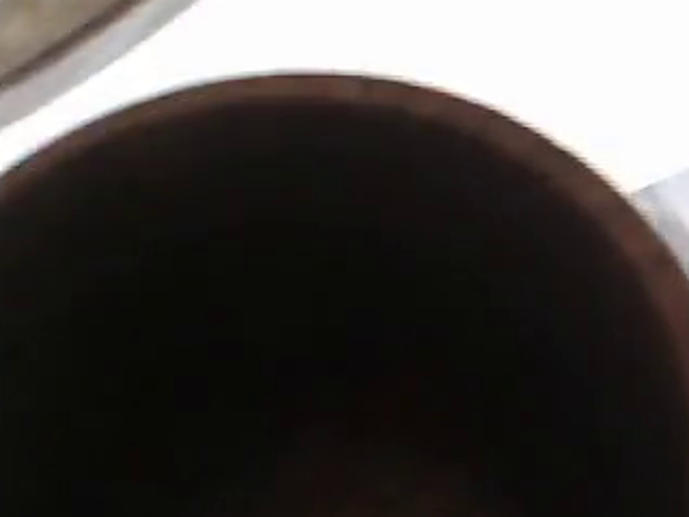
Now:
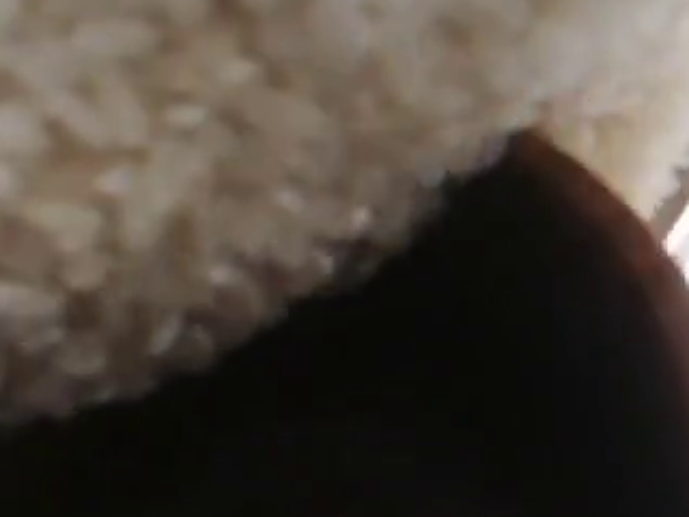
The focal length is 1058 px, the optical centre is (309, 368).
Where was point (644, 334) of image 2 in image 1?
on the gripper
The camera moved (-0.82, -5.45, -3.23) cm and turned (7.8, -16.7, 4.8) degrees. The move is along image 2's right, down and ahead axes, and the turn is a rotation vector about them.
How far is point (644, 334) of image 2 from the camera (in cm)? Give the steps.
Match in image 1: it moves with the camera, so can't triangulate
Estimated depth: about 8.8 cm
